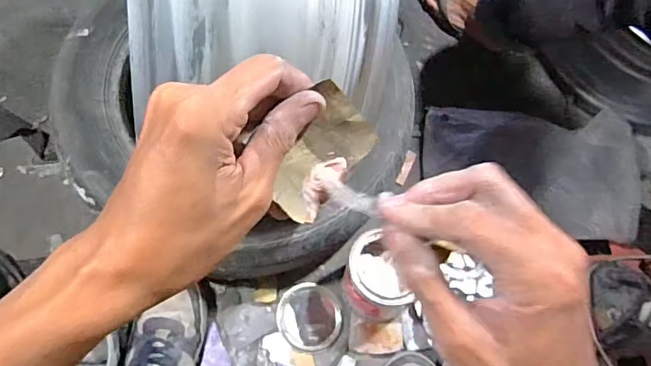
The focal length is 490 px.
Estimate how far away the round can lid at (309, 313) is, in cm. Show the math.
Opposite edges: (309, 282), (309, 352)
Physical span: about 11.1 cm
Span in pixels = 352 - 282 = 70 px
Depth = focal length * physical span / span in pixels = 490 * 11.1 / 70 = 77.7 cm
